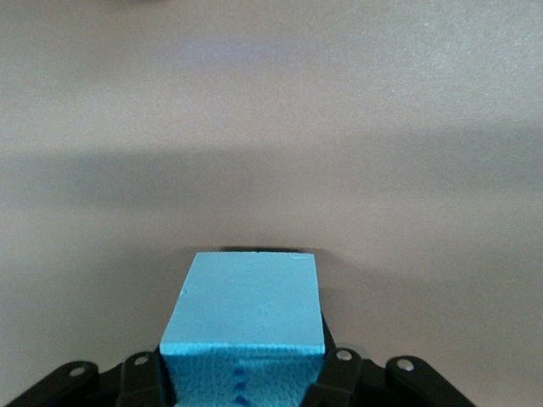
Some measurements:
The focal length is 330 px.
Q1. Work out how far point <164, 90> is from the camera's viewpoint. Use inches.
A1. 6.5 inches.

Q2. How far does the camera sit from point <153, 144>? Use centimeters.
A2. 17.4 centimeters.

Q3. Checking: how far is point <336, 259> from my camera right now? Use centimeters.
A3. 18.0 centimeters.

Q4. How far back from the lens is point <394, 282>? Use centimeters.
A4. 17.9 centimeters.

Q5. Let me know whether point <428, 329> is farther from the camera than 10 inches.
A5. No.

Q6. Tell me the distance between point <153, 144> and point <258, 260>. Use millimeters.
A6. 84 millimeters.

